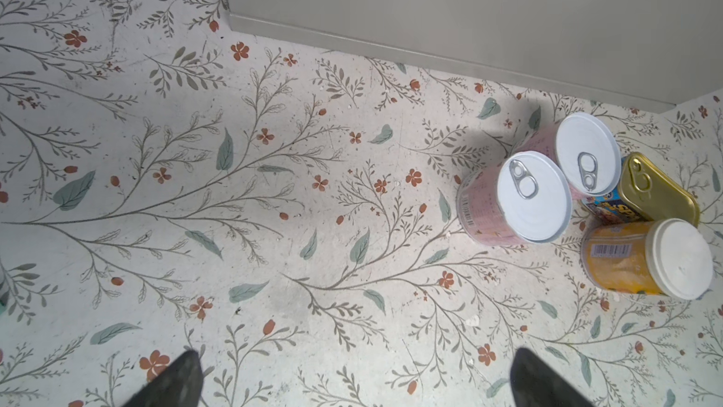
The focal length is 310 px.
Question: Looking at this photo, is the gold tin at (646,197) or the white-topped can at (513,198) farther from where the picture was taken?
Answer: The gold tin

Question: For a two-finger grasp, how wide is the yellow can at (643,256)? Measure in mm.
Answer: About 62 millimetres

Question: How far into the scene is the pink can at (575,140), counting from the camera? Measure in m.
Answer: About 0.288 metres

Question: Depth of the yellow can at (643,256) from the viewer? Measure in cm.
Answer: About 27.9 centimetres

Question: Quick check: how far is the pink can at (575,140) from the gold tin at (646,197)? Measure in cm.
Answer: About 10.6 centimetres

